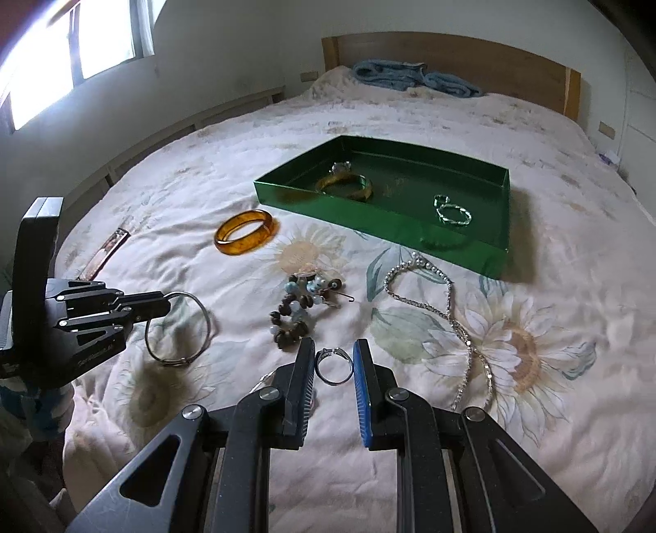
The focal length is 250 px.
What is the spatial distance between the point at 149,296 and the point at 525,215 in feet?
1.41

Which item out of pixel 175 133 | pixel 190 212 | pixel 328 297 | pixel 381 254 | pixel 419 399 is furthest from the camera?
pixel 175 133

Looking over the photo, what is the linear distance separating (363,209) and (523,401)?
0.21m

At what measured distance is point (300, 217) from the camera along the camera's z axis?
0.28m

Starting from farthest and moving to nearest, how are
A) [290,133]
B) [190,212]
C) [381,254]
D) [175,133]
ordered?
[175,133]
[290,133]
[190,212]
[381,254]

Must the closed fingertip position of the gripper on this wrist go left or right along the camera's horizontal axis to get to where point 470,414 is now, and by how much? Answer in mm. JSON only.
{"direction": "right", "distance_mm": 43}

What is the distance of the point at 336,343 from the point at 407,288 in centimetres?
7.4

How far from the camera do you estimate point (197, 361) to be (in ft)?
0.57

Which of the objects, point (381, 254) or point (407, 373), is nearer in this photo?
point (407, 373)

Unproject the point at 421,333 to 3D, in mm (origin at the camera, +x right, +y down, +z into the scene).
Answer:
(62, 38, 170)

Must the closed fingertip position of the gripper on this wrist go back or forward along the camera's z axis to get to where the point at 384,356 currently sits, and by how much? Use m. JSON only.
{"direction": "forward", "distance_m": 0.032}

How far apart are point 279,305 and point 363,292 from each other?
2.64 inches

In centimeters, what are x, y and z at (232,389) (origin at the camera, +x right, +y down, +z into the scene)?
(-7.0, 7.7, 15.4)

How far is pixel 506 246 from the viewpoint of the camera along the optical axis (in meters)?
0.18

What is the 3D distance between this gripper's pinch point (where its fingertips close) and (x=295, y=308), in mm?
69

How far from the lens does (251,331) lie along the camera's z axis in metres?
0.19

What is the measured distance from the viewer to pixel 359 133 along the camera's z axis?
51.5 centimetres

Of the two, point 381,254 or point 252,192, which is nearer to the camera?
point 381,254

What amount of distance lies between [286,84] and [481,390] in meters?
2.43

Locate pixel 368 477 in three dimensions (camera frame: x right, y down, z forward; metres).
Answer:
(0.020, 0.112, 0.110)

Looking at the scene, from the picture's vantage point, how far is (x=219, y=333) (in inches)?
7.45

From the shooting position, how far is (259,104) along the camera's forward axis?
1606mm

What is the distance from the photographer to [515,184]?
0.31 m

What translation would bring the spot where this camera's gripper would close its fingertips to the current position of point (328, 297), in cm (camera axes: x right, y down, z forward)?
(-0.5, -2.3, 7.2)

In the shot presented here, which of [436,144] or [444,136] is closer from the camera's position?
[436,144]

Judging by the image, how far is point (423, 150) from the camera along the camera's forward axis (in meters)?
0.35

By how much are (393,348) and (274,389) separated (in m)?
0.11
